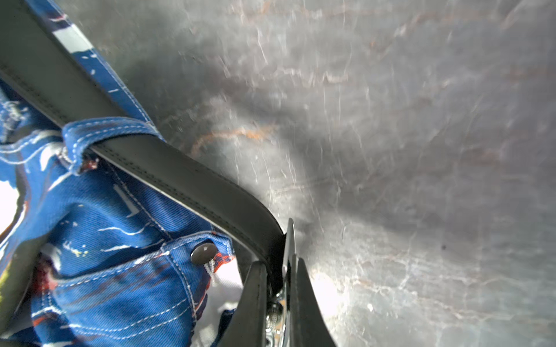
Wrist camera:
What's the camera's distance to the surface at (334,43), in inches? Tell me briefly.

I'd estimate 5.2 inches.

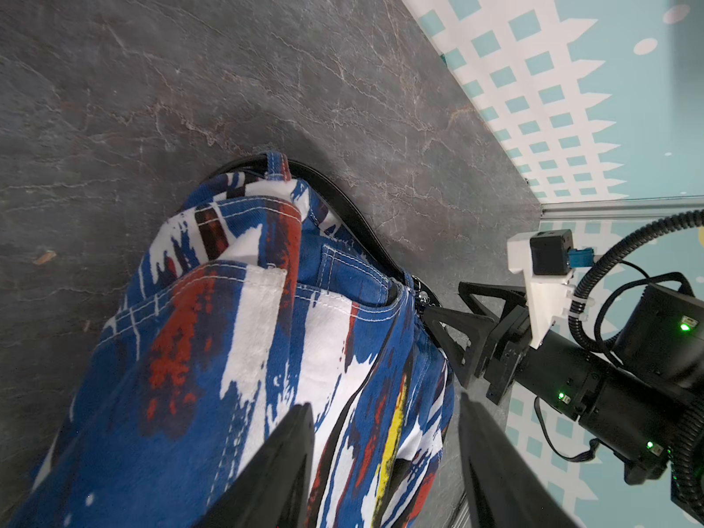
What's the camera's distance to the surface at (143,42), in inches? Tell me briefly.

I'd estimate 7.4 inches.

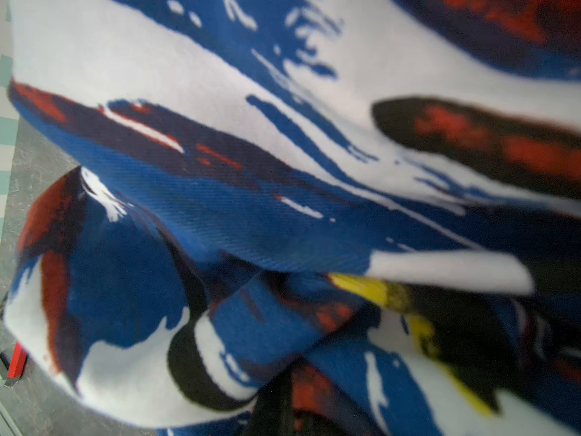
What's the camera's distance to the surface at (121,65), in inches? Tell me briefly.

I'd estimate 2.4 inches.

